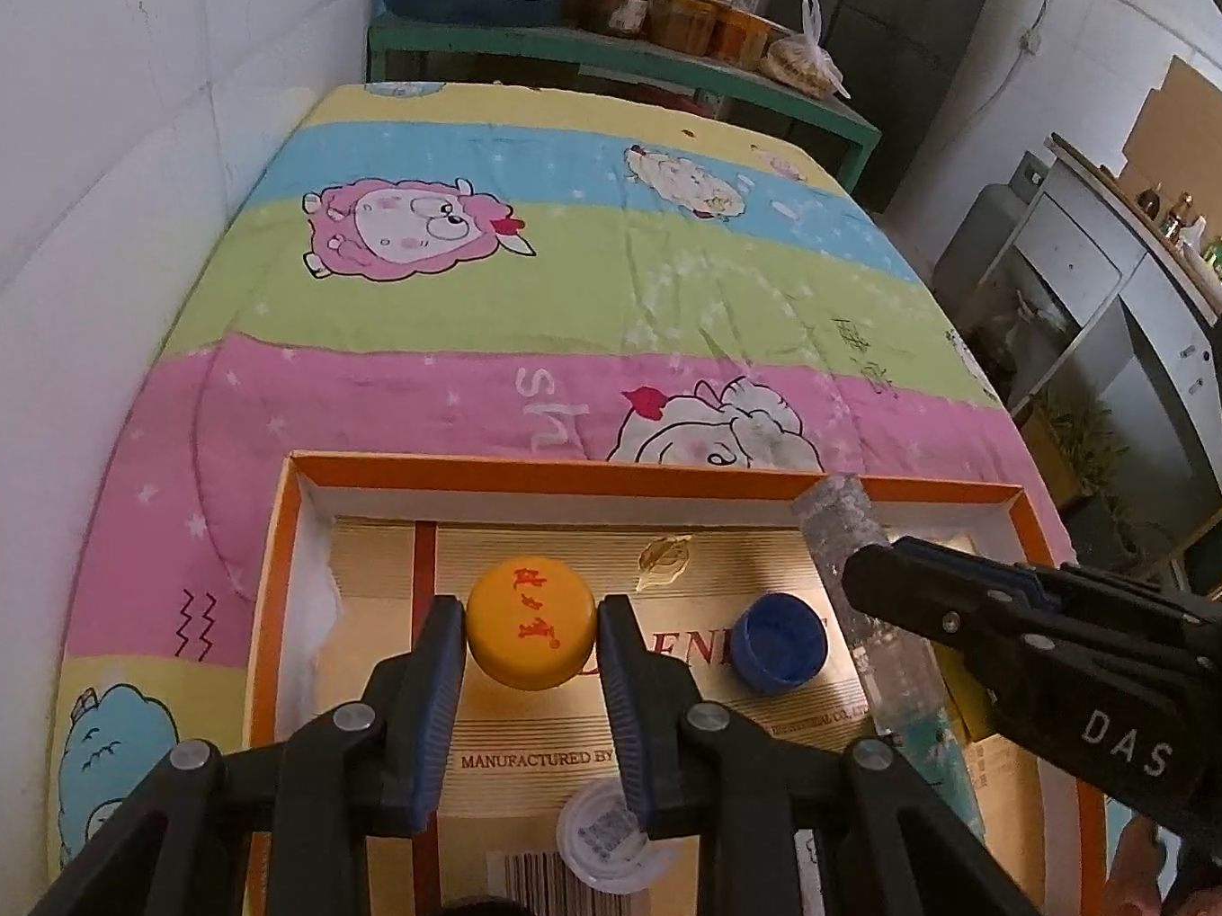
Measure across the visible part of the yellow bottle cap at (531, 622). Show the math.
Real size ≈ 3.1 cm
Endpoints: (531, 556), (531, 691)
Size in pixels = 691 − 556 = 135 px
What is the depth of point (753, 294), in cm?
27.3
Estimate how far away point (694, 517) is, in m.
0.17
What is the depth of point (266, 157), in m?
0.30
